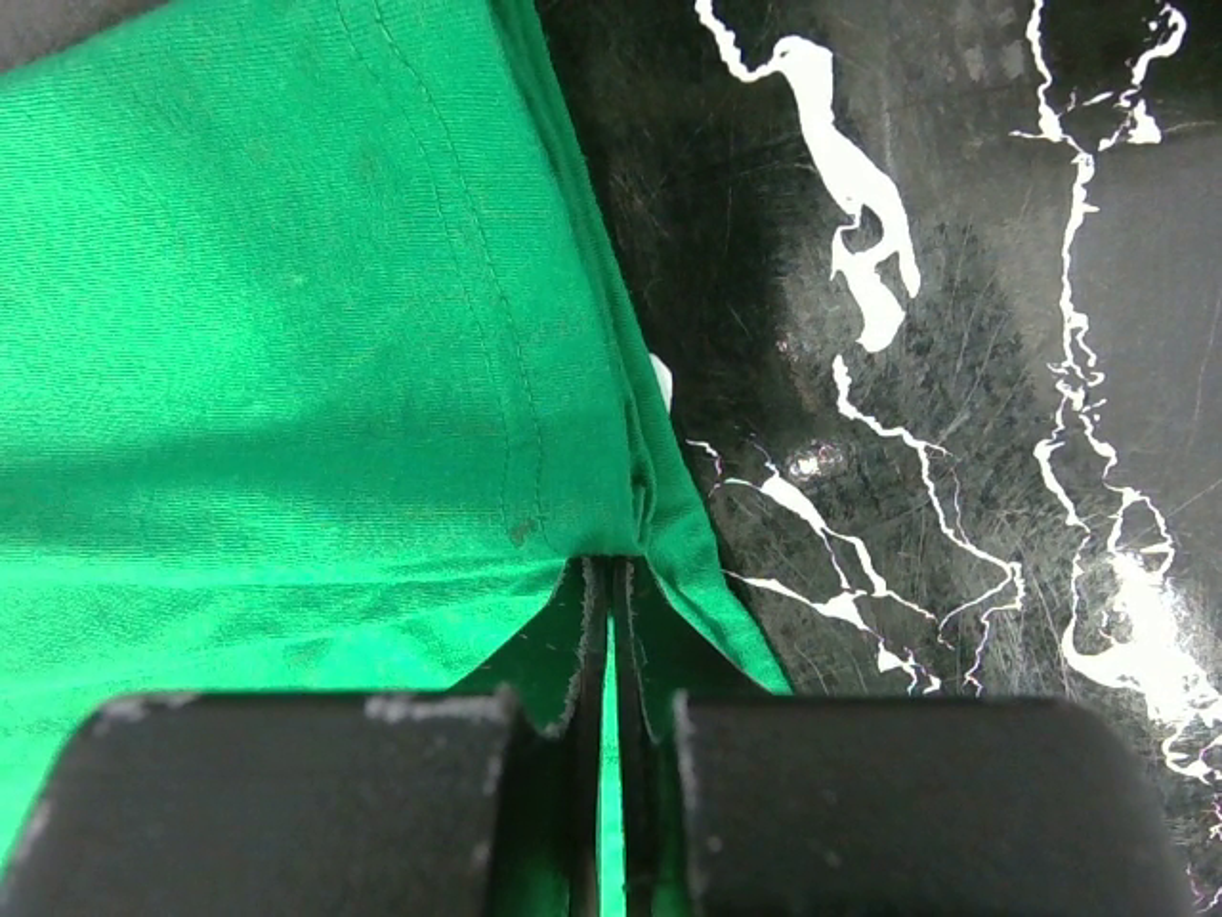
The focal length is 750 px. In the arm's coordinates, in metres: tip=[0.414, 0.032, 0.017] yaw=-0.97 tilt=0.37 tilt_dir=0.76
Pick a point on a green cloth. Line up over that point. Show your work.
Green cloth: pixel (329, 390)
Going straight down, the gripper lands at: (612, 545)
Offset right in the image ≈ -0.052 m
Offset up in the image ≈ 0.036 m
Image right, in the arm's axes = (cos(yaw), sin(yaw)) = (cos(-0.97), sin(-0.97)) = (0.565, -0.825)
Image up, in the arm's axes = (-sin(yaw), cos(yaw)) = (0.825, 0.565)
Move = offset right * image right + offset up * image up = -0.052 * (0.565, -0.825) + 0.036 * (0.825, 0.565) = (0.000, 0.063) m
Target = tip + move = (0.414, 0.032) + (0.000, 0.063) = (0.414, 0.095) m
Length of the move = sqrt(0.000^2 + 0.063^2) = 0.063 m
Lined up before moving (within 0.02 m)? 0.063 >= 0.02, so no
